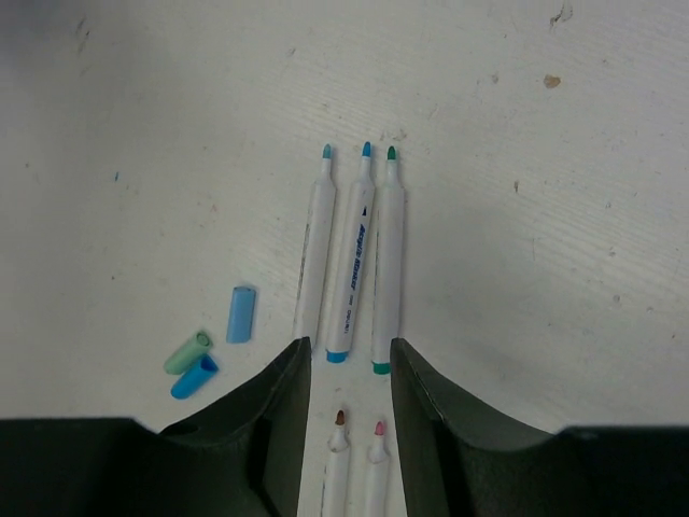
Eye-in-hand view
Question: I need the actual distance from the point at (x=607, y=50) to the point at (x=500, y=263), not the on-screen one. Report lengths in inches.
Answer: 4.0 inches

Question: is the point at (x=657, y=22) closer than 5.3 inches to the camera
Answer yes or no.
Answer: no

Question: At what distance from the camera does the point at (x=12, y=281) appear, in inches?
Answer: 11.7 inches

Question: Need depth of the point at (x=642, y=316) from the camera. Report lengths in inches.
Answer: 7.2 inches

Question: So how far away from us is the point at (x=500, y=263) in this picture, in inches?
Answer: 7.8 inches

Question: What depth does the camera see the point at (x=604, y=357) at, in inches?
Answer: 7.5 inches

Question: what depth is the point at (x=607, y=50) at
Report lengths in inches.
Answer: 7.0 inches

